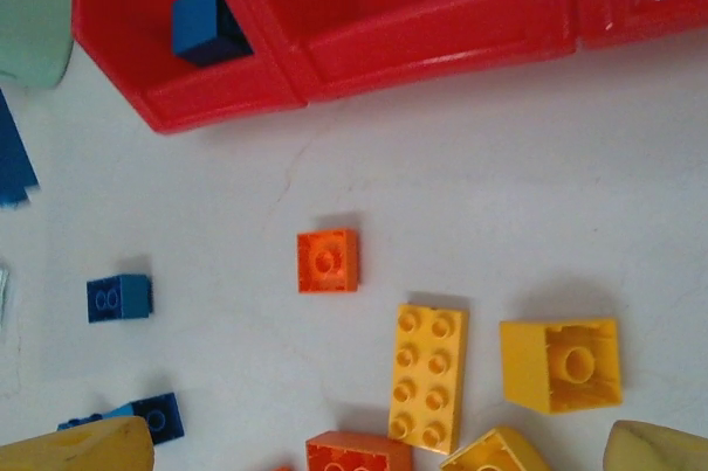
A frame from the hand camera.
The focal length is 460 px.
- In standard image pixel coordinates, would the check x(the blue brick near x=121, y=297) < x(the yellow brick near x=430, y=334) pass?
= yes
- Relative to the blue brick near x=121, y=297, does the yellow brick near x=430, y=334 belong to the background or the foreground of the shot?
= the foreground
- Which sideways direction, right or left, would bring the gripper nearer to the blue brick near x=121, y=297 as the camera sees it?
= left
